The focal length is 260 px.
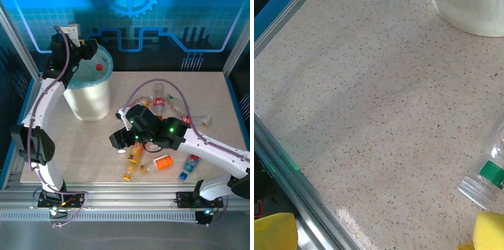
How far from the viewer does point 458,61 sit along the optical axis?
38.5 cm

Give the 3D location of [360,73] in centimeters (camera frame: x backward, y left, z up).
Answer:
(-43.6, 3.1, 8.6)

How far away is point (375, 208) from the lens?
0.36 meters

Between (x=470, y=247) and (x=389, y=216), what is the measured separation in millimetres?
116

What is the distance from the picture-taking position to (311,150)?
42.3 centimetres

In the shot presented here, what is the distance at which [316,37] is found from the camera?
0.49 metres

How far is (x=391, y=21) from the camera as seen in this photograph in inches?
17.60

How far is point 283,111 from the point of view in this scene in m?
0.47

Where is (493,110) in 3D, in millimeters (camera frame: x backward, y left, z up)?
(-347, -151, 19)

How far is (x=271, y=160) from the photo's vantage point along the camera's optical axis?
0.45 meters

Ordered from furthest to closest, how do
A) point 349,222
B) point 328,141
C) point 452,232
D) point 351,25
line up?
point 351,25, point 328,141, point 349,222, point 452,232

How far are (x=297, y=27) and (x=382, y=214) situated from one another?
39.2 cm

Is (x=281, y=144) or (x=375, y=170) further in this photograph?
(x=281, y=144)

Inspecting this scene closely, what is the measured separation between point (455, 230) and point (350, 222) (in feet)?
0.47

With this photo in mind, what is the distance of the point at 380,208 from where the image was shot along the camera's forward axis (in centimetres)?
35.7

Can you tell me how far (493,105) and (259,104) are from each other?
1.316 feet

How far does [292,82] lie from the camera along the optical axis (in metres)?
0.48

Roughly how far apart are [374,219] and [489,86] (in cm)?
23.9

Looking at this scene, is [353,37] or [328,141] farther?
[353,37]

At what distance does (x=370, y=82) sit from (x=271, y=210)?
9.96 inches

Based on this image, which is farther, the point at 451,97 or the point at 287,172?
the point at 287,172

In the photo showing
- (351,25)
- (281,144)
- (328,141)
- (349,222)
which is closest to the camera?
(349,222)

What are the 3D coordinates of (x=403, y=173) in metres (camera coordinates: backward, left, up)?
(-0.362, -0.034, -0.067)
